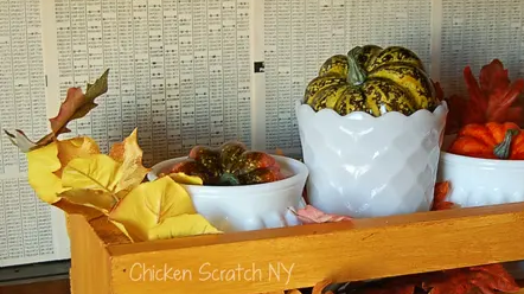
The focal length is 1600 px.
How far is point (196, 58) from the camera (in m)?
1.461
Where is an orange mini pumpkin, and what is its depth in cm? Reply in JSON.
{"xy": [498, 142], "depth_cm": 144.4}
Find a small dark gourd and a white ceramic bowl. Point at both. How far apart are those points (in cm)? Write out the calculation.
Small dark gourd: pixel (372, 83), depth ~ 135.9 cm
White ceramic bowl: pixel (248, 199), depth ~ 130.7 cm
Gap across the image ~ 14.2 cm
Depth gap = 135.9 - 130.7 = 5.2 cm
Straight-line distance = sqrt(gap across the image**2 + depth gap**2) = sqrt(14.2**2 + 5.2**2) = 15.1 cm
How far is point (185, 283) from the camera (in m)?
1.257
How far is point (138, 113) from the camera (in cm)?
144.9
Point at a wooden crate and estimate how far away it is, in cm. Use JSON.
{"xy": [353, 257], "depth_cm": 130.3}
